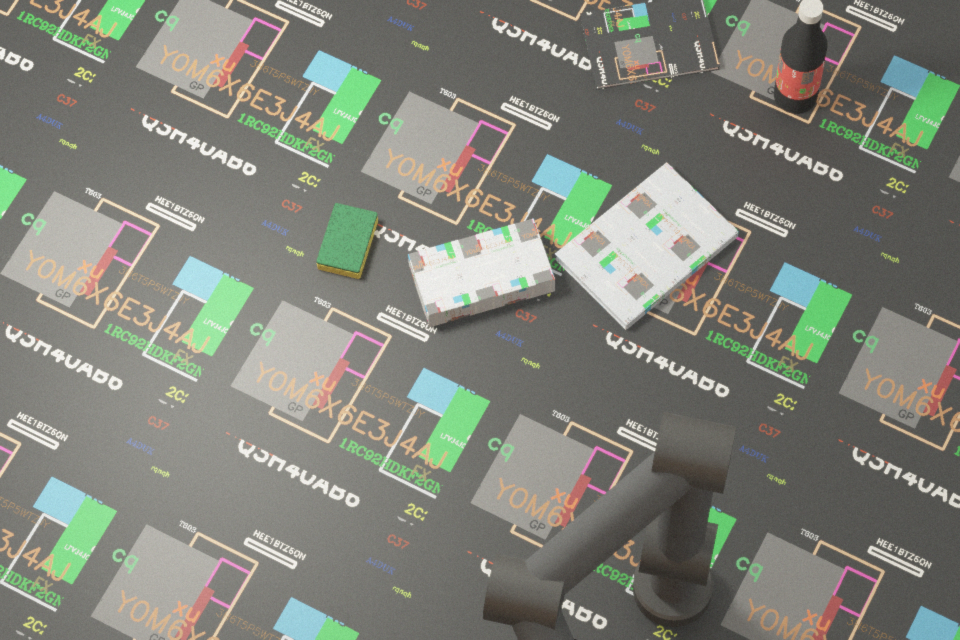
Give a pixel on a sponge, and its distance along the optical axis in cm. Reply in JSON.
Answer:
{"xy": [347, 240], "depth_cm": 361.4}

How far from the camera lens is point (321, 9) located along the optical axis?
3.79 m

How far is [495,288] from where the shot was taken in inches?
140.38

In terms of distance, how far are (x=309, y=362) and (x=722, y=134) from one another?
0.64 metres

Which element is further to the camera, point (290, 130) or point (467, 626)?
point (290, 130)

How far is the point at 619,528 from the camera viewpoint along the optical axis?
3.04 m

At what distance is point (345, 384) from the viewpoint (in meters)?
3.56

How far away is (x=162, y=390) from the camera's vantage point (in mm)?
3556

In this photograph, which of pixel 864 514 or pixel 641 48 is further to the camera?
pixel 641 48

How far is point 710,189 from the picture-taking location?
3.66 meters

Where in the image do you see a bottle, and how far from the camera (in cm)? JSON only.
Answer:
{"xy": [801, 61], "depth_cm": 358.0}

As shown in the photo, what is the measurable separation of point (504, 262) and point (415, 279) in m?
0.12

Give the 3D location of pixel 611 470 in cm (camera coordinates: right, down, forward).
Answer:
(16.8, 19.3, 350.0)

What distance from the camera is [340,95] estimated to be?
373.1 cm

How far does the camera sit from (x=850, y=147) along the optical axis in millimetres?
3685

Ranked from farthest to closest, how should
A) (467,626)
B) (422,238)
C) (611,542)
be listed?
(422,238)
(467,626)
(611,542)

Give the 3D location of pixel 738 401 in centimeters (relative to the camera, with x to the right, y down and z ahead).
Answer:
(33.5, 10.5, 353.6)

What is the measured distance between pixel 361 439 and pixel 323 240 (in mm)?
280

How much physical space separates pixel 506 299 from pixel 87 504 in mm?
604
